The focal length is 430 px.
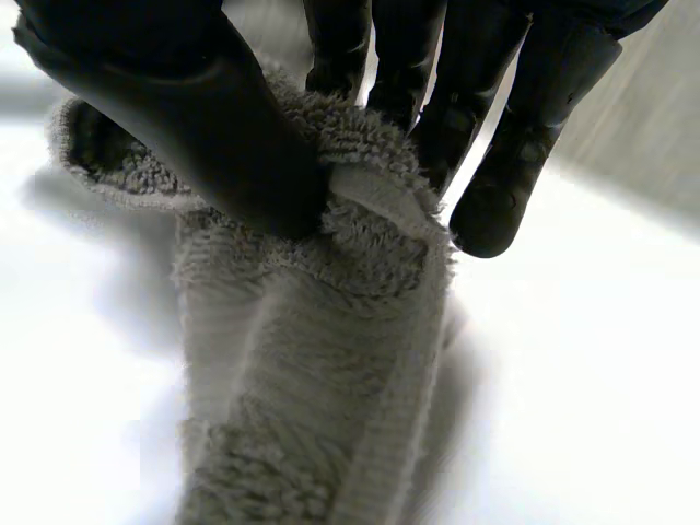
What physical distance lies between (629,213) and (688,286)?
192mm

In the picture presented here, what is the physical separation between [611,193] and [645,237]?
0.124m

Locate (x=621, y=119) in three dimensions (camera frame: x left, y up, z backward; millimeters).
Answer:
(-360, 182, -557)

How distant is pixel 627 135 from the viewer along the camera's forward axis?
557 millimetres

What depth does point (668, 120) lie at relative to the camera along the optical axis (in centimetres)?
52.5

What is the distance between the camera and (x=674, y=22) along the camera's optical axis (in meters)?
0.503

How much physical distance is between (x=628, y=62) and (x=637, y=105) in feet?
0.179

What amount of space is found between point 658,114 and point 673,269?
23.3 cm

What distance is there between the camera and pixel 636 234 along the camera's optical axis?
48.1 centimetres

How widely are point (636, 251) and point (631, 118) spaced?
222 mm

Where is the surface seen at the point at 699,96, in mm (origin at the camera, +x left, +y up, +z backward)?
(-415, 190, -501)

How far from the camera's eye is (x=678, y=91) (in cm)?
51.3

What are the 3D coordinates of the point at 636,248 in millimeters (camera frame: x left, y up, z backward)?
(-296, 10, -436)

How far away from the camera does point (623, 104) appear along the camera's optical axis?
552 mm

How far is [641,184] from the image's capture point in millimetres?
558

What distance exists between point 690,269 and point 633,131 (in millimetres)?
214

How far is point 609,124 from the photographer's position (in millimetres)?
568

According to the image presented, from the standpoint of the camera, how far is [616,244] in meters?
0.430
